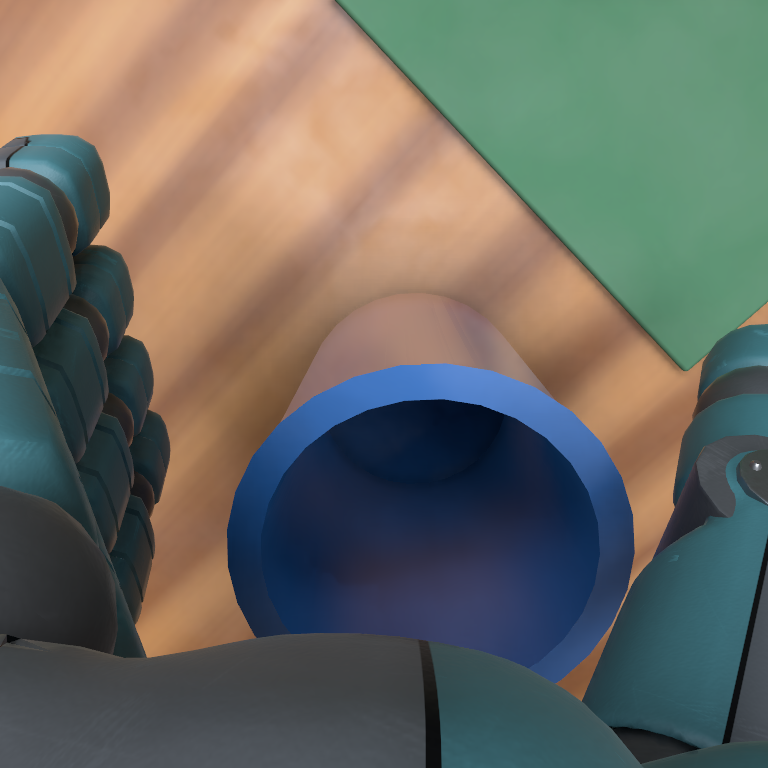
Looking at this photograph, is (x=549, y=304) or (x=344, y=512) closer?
(x=344, y=512)

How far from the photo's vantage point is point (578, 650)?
0.150 m

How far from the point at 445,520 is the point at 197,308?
13.7 cm

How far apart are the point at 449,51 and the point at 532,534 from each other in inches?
6.97

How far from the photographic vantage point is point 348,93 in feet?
0.778

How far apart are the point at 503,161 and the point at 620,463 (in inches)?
5.67

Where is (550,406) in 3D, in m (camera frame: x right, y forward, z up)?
(0.036, 0.132, -0.005)

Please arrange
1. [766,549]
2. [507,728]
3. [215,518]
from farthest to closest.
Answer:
[215,518]
[766,549]
[507,728]

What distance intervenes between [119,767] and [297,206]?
240mm

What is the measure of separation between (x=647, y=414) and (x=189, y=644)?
0.825 feet

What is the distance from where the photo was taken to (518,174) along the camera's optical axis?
24.0 centimetres

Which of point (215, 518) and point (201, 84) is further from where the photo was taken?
point (215, 518)

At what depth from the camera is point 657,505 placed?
0.285 m

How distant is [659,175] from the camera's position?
239 mm

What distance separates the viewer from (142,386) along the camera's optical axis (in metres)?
0.175

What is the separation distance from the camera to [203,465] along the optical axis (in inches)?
11.15

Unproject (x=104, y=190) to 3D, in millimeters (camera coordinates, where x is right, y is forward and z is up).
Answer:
(-69, 151, 48)

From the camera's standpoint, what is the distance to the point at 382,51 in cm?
23.3

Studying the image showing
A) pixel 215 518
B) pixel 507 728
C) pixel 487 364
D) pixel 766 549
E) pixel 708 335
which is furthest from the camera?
pixel 215 518

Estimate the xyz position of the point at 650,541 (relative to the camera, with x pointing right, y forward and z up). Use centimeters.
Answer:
(12.7, 29.0, -7.5)

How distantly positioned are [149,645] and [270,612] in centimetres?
20.4

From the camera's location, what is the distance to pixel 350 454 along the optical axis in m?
0.269

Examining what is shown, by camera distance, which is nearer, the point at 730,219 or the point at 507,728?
the point at 507,728
